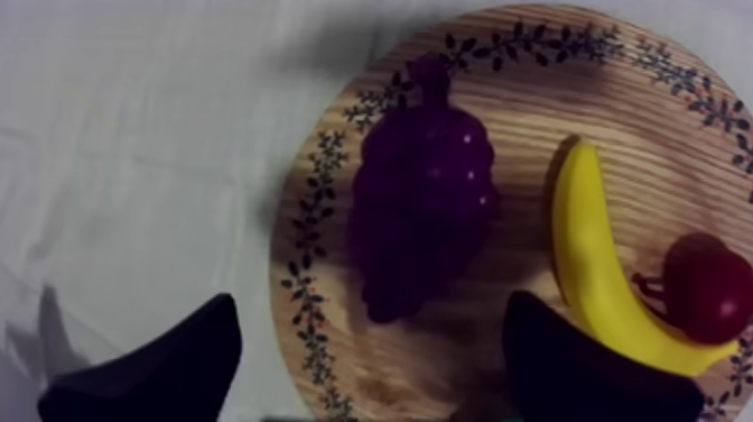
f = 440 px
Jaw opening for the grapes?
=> 65 mm.
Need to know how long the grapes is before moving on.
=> 130 mm.
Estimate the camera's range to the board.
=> 189 mm.
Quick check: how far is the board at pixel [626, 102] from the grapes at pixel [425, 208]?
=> 117 mm.
